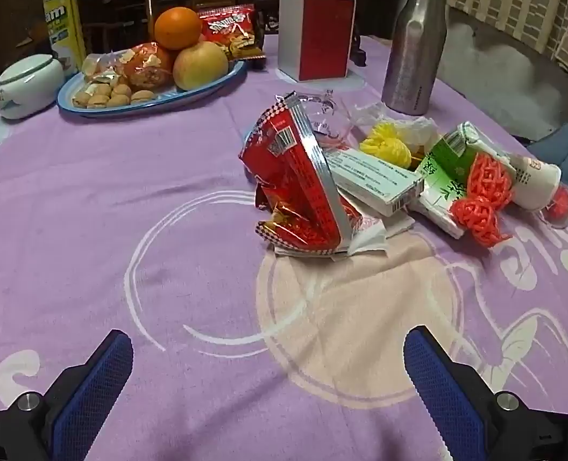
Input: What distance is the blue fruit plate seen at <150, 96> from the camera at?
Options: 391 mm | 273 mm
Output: 391 mm
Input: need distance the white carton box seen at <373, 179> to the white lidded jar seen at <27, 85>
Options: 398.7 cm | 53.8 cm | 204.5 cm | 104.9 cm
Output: 53.8 cm
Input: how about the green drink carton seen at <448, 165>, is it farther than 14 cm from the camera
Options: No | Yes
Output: Yes
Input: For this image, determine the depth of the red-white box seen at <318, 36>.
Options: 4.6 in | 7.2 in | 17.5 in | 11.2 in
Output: 17.5 in
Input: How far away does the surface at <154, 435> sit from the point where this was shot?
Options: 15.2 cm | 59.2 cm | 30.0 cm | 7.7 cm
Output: 15.2 cm
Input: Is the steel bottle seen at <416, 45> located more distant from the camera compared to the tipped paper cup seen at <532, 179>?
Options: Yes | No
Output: Yes
